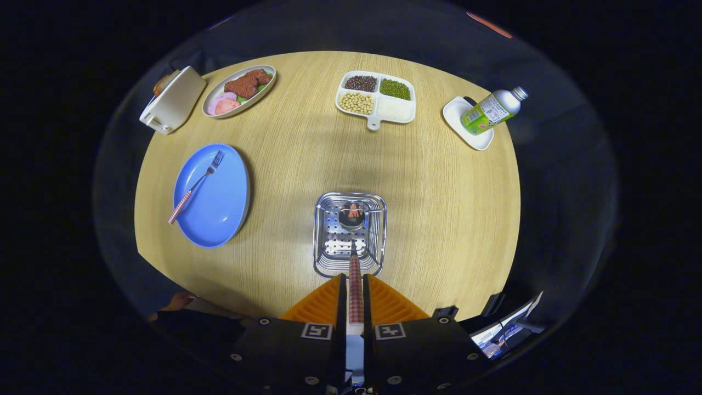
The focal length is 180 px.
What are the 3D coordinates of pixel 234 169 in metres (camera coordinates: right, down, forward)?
(-0.214, -0.072, 0.259)

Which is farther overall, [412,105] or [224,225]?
[412,105]

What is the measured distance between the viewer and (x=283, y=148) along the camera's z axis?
27.7 cm

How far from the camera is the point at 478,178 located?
0.294 metres

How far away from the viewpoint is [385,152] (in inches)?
11.28

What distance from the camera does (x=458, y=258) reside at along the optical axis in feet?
0.910

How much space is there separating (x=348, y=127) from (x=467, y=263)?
14.26 inches

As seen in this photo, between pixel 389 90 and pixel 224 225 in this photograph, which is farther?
pixel 389 90

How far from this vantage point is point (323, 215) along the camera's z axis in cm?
26.2

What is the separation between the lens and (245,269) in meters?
0.255

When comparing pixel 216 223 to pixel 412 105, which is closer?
pixel 216 223

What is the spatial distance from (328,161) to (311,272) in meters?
0.209

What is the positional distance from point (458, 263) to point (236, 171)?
1.445ft

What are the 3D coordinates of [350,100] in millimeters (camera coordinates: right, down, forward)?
(-11, -220, 280)

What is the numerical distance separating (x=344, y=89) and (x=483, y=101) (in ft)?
0.879

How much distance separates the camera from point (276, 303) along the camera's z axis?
25.4 centimetres

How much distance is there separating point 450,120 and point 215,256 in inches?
22.01

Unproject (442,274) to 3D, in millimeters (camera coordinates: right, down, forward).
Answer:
(155, 142, 273)

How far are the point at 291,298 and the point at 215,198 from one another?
0.800 ft

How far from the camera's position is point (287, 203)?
270mm

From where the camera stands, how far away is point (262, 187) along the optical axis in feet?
0.882
